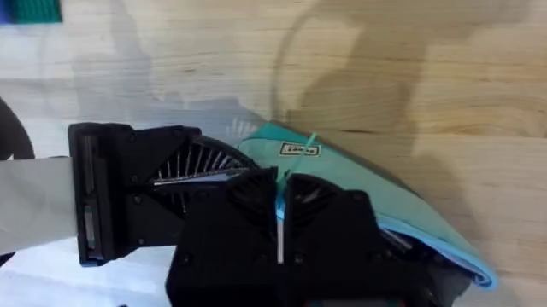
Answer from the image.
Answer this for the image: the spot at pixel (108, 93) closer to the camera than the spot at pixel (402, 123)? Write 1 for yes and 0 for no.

0

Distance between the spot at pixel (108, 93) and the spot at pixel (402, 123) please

307 mm

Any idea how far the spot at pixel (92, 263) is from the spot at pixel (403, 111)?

276 mm

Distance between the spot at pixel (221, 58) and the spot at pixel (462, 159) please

243 mm

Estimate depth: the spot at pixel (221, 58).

305 mm

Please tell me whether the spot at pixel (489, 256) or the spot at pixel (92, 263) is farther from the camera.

The spot at pixel (489, 256)

